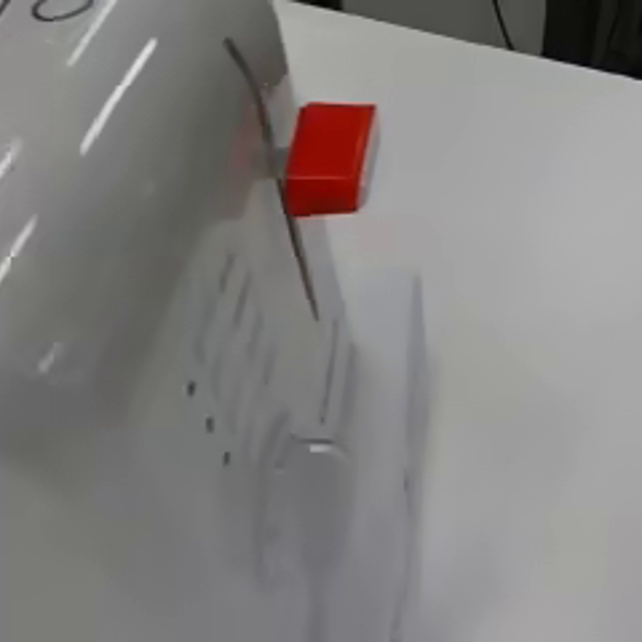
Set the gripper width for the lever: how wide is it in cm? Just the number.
2.2
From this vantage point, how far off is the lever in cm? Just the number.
20.5
